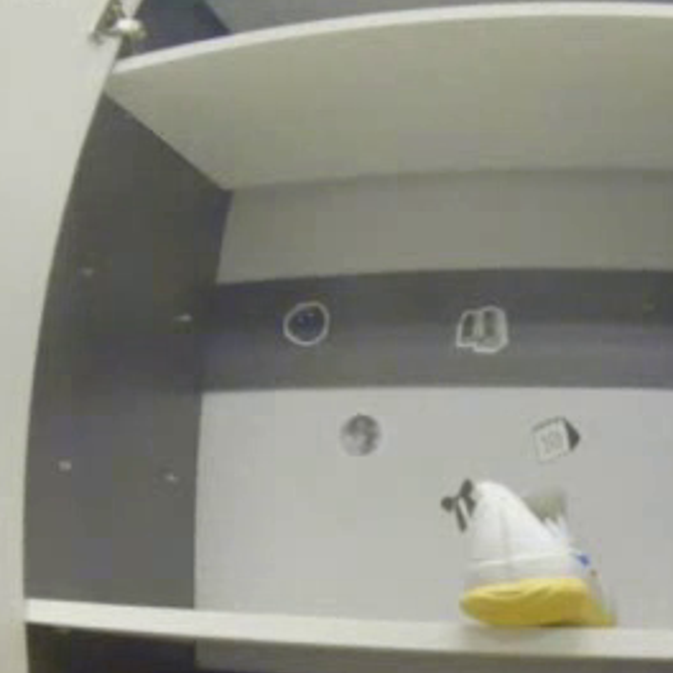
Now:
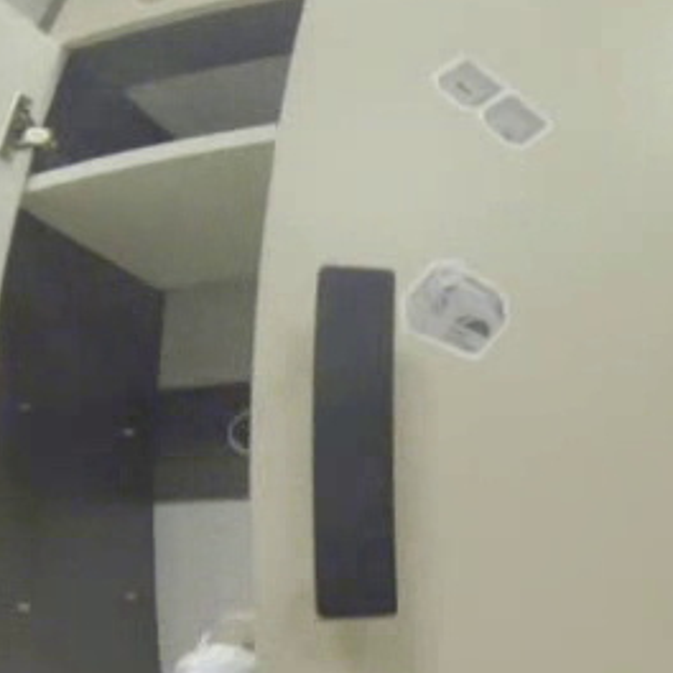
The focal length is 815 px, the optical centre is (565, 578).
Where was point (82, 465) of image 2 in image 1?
[138, 346]
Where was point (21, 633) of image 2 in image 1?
[60, 491]
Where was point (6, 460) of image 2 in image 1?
[65, 322]
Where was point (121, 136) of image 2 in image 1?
[202, 34]
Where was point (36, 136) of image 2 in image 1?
[127, 26]
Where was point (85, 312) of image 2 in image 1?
[155, 197]
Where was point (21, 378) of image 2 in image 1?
[88, 248]
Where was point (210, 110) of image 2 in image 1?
[289, 24]
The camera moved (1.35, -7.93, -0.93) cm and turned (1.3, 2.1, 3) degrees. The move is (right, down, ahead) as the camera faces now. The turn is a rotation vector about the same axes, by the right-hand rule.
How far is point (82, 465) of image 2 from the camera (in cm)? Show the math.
Match in image 1: (138, 346)
Lens distortion: too large to triangulate
Depth ≈ 57.5 cm
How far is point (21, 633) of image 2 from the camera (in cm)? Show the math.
Match in image 1: (60, 491)
Lens distortion: too large to triangulate
Depth ≈ 48.9 cm
